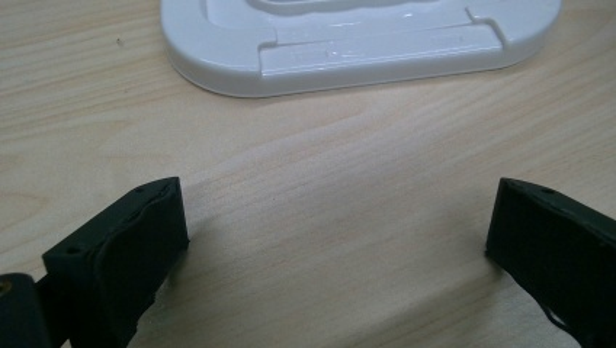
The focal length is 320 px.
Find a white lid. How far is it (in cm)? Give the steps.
Pixel: (254, 47)
Edges: (169, 48), (539, 48)
Apparent span = 539 - 169 = 370 px
Actual span ≈ 14.6 cm
Distance = focal length × actual span / apparent span = 320 × 14.6 / 370 = 12.6 cm
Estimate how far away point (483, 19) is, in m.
0.123
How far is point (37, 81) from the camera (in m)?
0.128
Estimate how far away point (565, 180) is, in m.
0.107
